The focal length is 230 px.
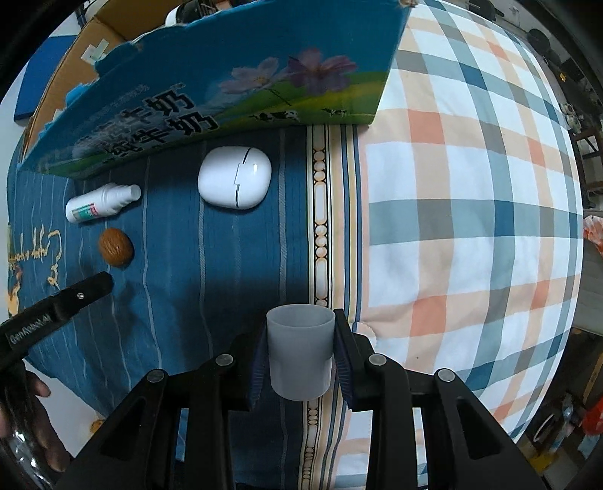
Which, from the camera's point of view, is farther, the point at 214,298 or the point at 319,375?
the point at 214,298

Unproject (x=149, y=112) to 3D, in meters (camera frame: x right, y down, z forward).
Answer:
(-0.089, -0.085, 0.097)

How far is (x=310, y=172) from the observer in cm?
15.2

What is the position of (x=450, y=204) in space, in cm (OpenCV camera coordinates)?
(11.0, -3.7, 14.1)

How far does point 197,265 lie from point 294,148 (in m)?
0.11

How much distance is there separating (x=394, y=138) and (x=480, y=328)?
0.17 m

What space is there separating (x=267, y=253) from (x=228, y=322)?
0.06 metres

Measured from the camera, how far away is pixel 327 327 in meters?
0.10

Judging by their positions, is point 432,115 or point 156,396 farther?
point 432,115

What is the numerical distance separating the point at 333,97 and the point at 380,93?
2.8 cm

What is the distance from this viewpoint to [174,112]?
0.11 metres

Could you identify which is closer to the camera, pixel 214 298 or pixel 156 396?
pixel 156 396

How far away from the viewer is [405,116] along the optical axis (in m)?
0.14

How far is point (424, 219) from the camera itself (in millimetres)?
145

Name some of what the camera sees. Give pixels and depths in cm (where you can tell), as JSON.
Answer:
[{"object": "plaid cloth", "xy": [470, 211], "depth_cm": 13.9}, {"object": "grey cup", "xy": [300, 350], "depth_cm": 9.6}, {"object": "walnut", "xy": [116, 247], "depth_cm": 16.0}, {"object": "case", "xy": [234, 177], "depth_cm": 14.3}, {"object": "bottle", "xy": [101, 202]}]

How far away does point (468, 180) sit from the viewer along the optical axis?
5.39 inches

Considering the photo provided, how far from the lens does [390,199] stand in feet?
0.48

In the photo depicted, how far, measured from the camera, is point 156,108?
3.76 inches
